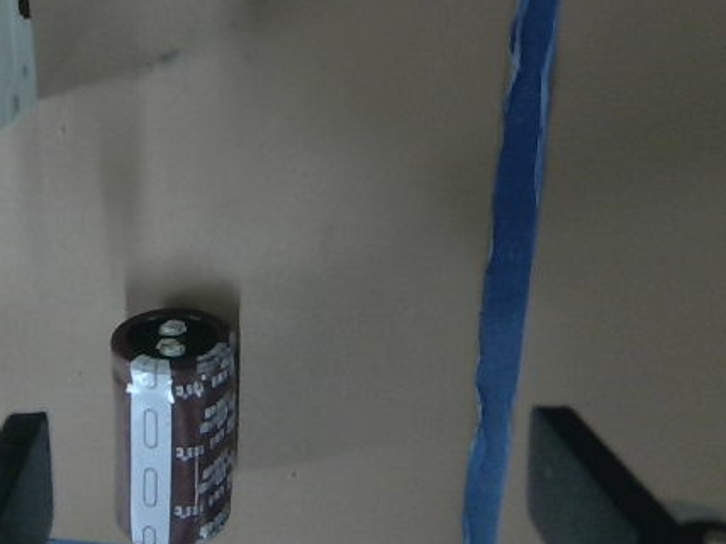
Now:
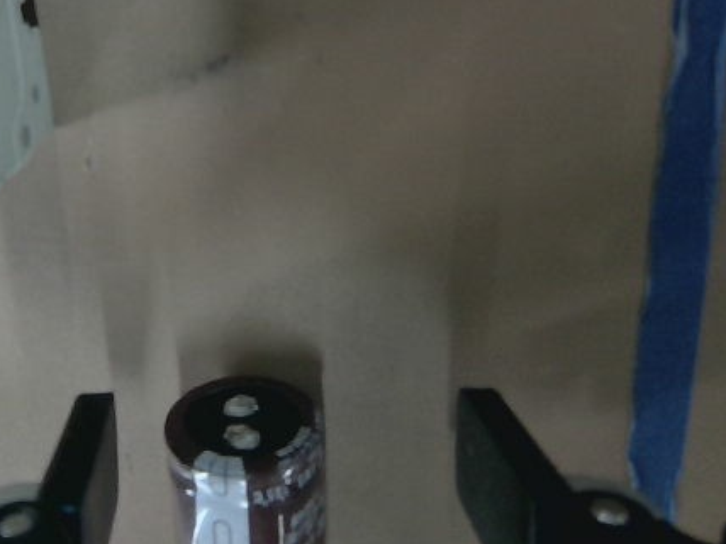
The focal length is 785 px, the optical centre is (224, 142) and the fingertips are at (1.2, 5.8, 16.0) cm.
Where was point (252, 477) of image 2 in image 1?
[176, 373]
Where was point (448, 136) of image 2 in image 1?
[344, 122]
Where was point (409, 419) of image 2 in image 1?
[306, 348]
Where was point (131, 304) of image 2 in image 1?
[90, 246]
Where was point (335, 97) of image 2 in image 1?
[259, 88]
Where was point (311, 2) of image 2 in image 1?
[243, 13]
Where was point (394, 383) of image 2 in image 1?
[295, 319]
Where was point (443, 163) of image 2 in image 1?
[340, 143]
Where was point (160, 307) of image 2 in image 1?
[113, 249]
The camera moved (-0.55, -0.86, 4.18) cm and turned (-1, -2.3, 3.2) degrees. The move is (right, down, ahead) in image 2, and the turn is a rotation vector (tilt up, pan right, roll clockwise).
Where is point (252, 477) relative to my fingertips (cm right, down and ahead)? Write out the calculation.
In image 1: (176, 373)
Lens distortion: small
Corrected for the turn = (176, 373) rotated by (1, 2.3, -3.2) degrees = (220, 359)
Disparity in y = 359 - 477 = -118 px
Pixels from centre = 359 - 142 = 217 px
Depth = (focal length * move down - pixels from centre * move ahead) / disparity = (785 * (-0.86) - 217 * 4.18) / (-118) = (-675.1 - 907.06) / (-118) = -1582.16 / (-118) = 13.4 cm
Right of the camera = (x - centre x) * depth / focal length = (252 - 224) * 13.4 / 785 = 0.5 cm
Down from the camera = (y - centre y) * depth / focal length = (477 - 142) * 13.4 / 785 = 5.7 cm
Offset = (right, down, depth) - fingertips = (0.5, 5.7, 13.4) - (1.2, 5.8, 16.0) = (-0.7, -0.1, -2.6) cm
Between the fingers? maybe
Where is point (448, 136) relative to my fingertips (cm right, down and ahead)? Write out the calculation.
In image 1: (344, 122)
Lens distortion: small
Corrected for the turn = (344, 122) rotated by (1, 2.3, -3.2) degrees = (375, 100)
Disparity in x = 375 - 448 = -73 px
Pixels from centre = 375 - 224 = 151 px
Depth = (focal length * move right - pixels from centre * move ahead) / disparity = (785 * (-0.55) - 151 * 4.18) / (-73) = (-431.75 - 631.18) / (-73) = -1062.93 / (-73) = 14.6 cm
Right of the camera = (x - centre x) * depth / focal length = (448 - 224) * 14.6 / 785 = 4.2 cm
Down from the camera = (y - centre y) * depth / focal length = (136 - 142) * 14.6 / 785 = -0.1 cm
Offset = (right, down, depth) - fingertips = (4.2, -0.1, 14.6) - (1.2, 5.8, 16.0) = (3.0, -5.9, -1.4) cm
Between the fingers? no
